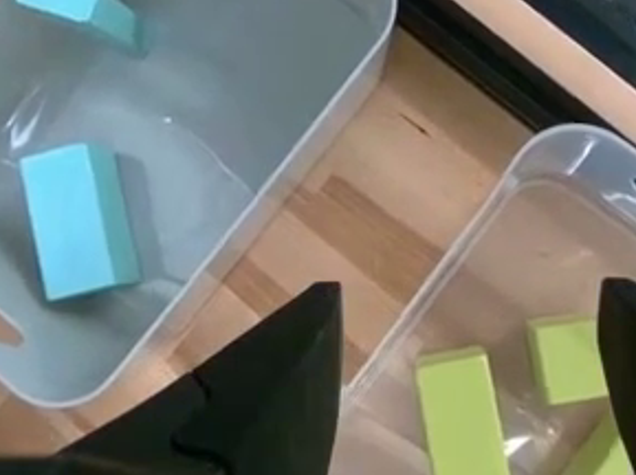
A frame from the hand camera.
the blue block at (82, 238) len - 6.1cm
the blue block at (82, 238) depth from viewpoint - 28.9cm
d(the blue block at (82, 238), the yellow-green block at (465, 438)) - 17.5cm
depth at the yellow-green block at (465, 438) - 28.2cm
